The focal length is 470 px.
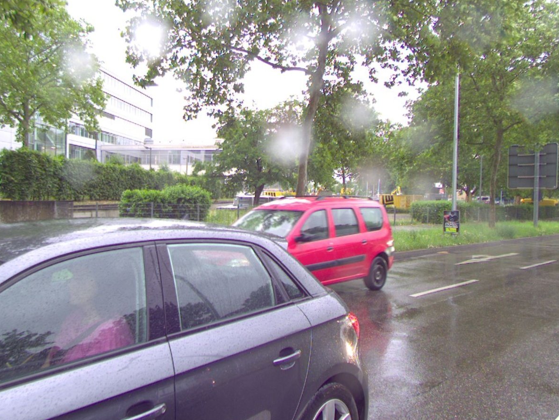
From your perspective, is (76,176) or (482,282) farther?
(76,176)

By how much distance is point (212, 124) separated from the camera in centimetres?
1526

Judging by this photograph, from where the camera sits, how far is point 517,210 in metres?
52.8

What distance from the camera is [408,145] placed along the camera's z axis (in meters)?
28.7

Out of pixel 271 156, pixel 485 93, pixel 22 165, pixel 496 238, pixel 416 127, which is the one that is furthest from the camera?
pixel 271 156

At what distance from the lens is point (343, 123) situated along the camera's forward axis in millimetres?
16020

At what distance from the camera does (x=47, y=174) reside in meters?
17.7

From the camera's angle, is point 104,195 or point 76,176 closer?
point 76,176

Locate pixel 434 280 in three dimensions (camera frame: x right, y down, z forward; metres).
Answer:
(3.00, 1.34, 9.85)

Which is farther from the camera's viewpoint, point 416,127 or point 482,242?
point 416,127

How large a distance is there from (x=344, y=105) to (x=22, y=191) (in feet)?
40.8

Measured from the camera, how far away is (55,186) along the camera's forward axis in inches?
738

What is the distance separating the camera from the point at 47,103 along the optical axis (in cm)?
2531

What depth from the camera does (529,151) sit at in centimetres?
2977

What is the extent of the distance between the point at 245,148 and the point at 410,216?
1323cm

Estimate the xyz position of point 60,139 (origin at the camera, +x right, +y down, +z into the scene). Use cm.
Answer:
(-3093, -960, 6238)

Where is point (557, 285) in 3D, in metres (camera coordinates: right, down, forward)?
(5.19, 1.37, 9.79)

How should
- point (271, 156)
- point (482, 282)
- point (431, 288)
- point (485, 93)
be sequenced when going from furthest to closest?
point (271, 156), point (485, 93), point (482, 282), point (431, 288)

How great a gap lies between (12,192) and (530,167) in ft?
97.5

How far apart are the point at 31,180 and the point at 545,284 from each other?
1619cm

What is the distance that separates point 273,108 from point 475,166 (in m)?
22.3

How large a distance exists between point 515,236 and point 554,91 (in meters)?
6.77

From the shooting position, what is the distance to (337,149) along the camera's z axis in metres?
19.1
